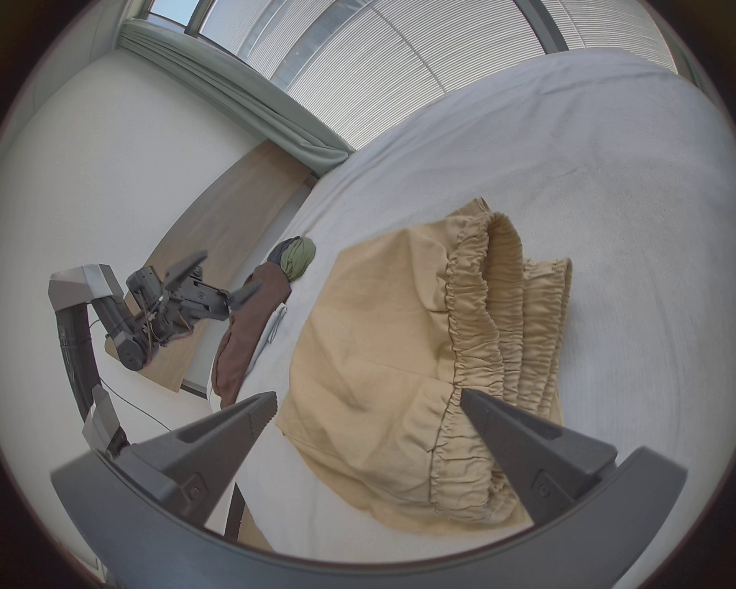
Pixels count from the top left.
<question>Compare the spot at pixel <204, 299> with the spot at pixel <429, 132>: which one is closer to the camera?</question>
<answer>the spot at pixel <204, 299></answer>
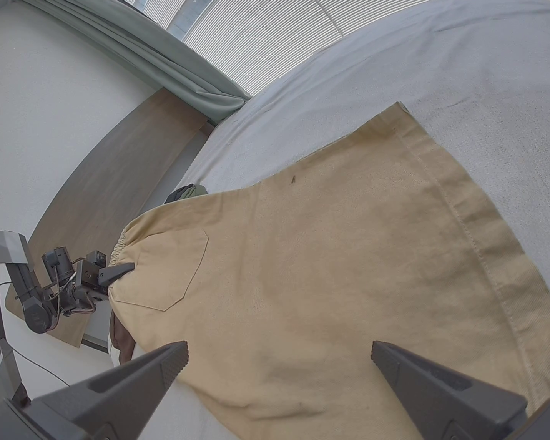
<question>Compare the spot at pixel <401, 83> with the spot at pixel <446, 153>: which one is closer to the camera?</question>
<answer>the spot at pixel <446, 153></answer>
